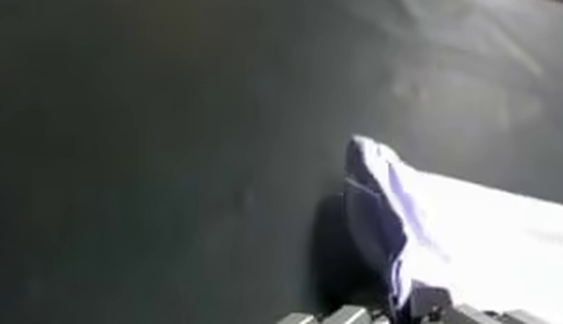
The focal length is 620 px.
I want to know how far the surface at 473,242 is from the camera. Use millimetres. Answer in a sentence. From the viewpoint of this photo, the surface at 473,242 is 264 mm away.
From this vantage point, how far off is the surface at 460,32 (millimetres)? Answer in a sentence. Along the camera's viewing axis, the surface at 460,32 is 457 mm out.
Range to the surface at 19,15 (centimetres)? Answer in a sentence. The surface at 19,15 appears at a camera distance of 37.5 cm.
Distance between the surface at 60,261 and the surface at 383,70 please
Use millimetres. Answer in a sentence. The distance separating the surface at 60,261 and the surface at 383,70 is roughly 232 mm.
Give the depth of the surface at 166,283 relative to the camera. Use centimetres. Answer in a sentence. The surface at 166,283 appears at a camera distance of 23.3 cm.
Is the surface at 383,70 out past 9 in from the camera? Yep.
